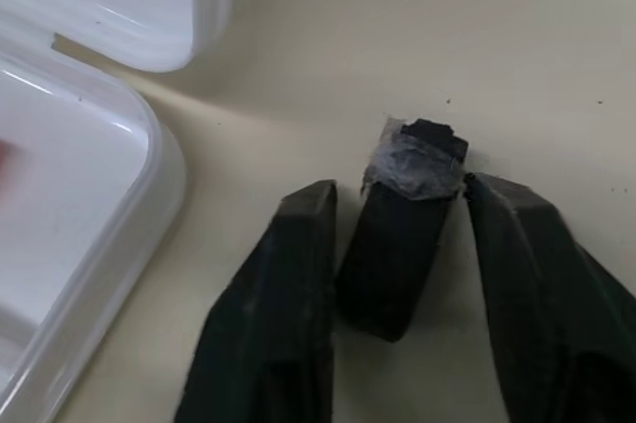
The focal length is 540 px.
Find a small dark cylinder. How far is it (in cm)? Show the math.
Position in the image: (402, 225)
Endpoints: (356, 329), (435, 123)
Span in pixels = √((435 - 356)² + (329 - 123)²) = 221 px
Physical span ≈ 4.1 cm
Distance from the camera = focal length · physical span / span in pixels = 540 · 4.1 / 221 = 10.0 cm
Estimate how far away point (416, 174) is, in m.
0.099
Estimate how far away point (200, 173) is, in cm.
11.1
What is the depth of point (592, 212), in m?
0.113
